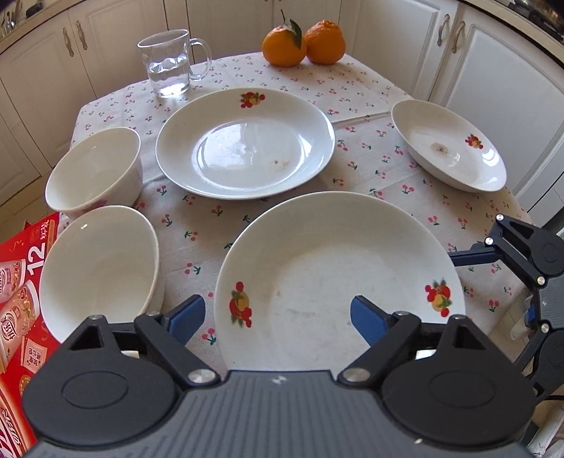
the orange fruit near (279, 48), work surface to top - 7.4 centimetres
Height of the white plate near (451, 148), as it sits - 3.3 centimetres
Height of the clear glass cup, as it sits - 9.6 centimetres
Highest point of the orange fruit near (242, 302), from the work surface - 1.8 centimetres
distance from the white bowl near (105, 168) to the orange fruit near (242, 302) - 21.2 centimetres
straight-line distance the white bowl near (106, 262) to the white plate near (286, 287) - 15.1 centimetres
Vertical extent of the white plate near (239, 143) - 3.0 centimetres
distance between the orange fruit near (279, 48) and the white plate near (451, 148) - 31.6 centimetres
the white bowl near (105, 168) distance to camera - 23.4 centimetres
